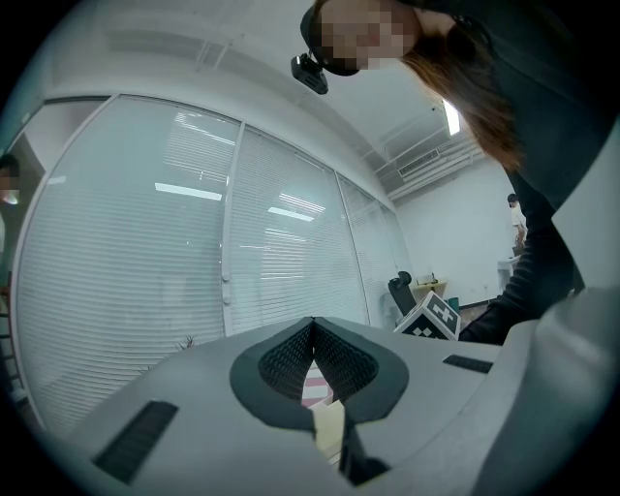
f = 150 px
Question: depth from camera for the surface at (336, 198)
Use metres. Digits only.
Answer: 1.56

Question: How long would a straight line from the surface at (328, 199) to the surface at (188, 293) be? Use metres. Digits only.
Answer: 1.36

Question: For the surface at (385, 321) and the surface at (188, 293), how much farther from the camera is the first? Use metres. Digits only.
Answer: 0.91

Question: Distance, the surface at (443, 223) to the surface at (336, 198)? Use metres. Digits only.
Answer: 2.68

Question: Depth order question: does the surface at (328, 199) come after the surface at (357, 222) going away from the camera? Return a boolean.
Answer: False

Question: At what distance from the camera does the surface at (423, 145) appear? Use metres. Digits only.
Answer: 2.59

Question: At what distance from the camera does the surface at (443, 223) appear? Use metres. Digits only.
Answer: 2.48

